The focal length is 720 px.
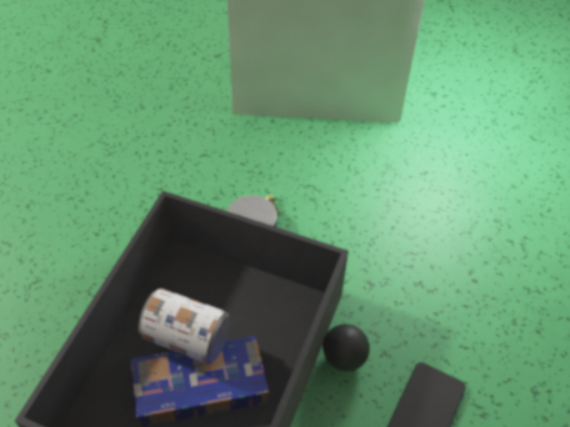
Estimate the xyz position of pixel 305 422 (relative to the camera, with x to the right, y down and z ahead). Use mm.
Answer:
(27, 287, 1008)

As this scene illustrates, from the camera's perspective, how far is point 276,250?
1095 millimetres

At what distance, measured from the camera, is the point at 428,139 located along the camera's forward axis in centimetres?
134.7

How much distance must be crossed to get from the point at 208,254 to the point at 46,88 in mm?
542

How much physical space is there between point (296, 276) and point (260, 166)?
0.26 m

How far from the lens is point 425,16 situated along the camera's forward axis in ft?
5.17

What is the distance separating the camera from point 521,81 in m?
1.45

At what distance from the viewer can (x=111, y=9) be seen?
1585 millimetres

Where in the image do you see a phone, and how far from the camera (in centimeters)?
(421, 420), 100.8 centimeters

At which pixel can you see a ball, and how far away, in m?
(346,347), 1.011 m

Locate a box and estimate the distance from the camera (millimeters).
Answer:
(198,383), 994 millimeters

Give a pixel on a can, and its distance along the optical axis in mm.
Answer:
(184, 326), 970 mm

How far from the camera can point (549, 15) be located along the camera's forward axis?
62.23 inches

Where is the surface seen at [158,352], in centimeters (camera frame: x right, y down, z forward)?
(-18.8, 20.6, 106.2)

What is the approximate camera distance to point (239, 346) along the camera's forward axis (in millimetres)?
1032

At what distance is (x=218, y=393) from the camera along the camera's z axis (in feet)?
3.24
